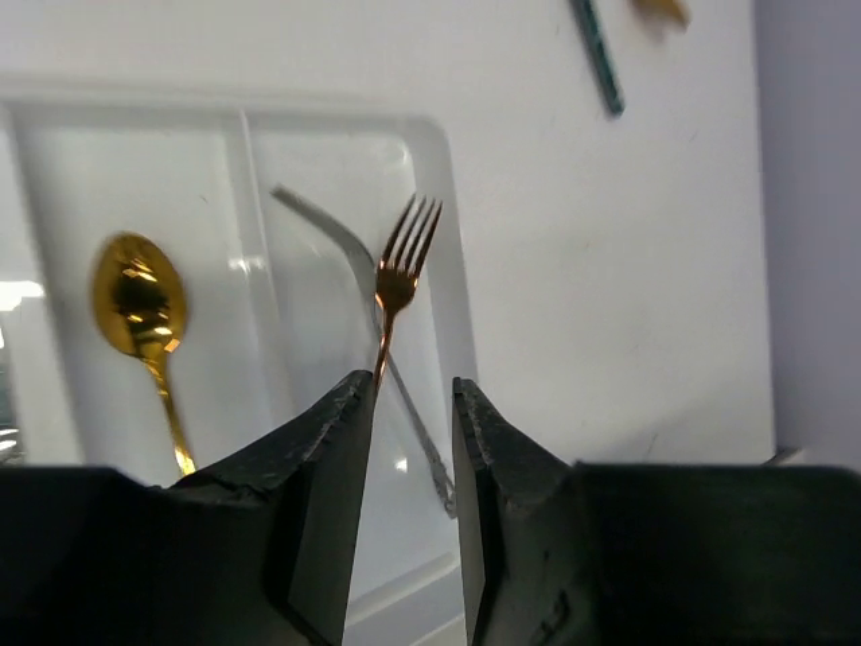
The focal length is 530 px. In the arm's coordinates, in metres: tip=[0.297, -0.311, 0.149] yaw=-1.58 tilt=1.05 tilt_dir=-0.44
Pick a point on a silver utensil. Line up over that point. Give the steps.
Silver utensil: at (338, 230)
Going straight down, the gripper lands at: (261, 368)
Gap right in the picture ≈ 0.036 m
Gap up in the picture ≈ 0.070 m
Picture right, in the arm's axes = (cos(yaw), sin(yaw)) = (cos(-1.58), sin(-1.58)) = (-0.009, -1.000)
Picture up, in the arm's axes = (-sin(yaw), cos(yaw)) = (1.000, -0.009)
Move = gap right * picture right + gap up * picture up = 0.036 * (-0.009, -1.000) + 0.070 * (1.000, -0.009) = (0.070, -0.037) m
New position = tip + move = (0.297, -0.311) + (0.070, -0.037) = (0.367, -0.348) m
Length of the move = sqrt(0.070^2 + (-0.037)^2) = 0.079 m
Lined up before moving (within 0.02 m)? 0.079 >= 0.02, so no
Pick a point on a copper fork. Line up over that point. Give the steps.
Copper fork: at (400, 276)
Going straight down, the gripper lands at: (261, 368)
Gap right in the picture ≈ 0.063 m
Gap up in the picture ≈ 0.047 m
Picture right, in the arm's axes = (cos(yaw), sin(yaw)) = (cos(-1.58), sin(-1.58)) = (-0.009, -1.000)
Picture up, in the arm's axes = (-sin(yaw), cos(yaw)) = (1.000, -0.009)
Move = gap right * picture right + gap up * picture up = 0.063 * (-0.009, -1.000) + 0.047 * (1.000, -0.009) = (0.046, -0.063) m
New position = tip + move = (0.297, -0.311) + (0.046, -0.063) = (0.343, -0.374) m
Length of the move = sqrt(0.046^2 + (-0.063)^2) = 0.078 m
Lined up before moving (within 0.02 m)? 0.078 >= 0.02, so no
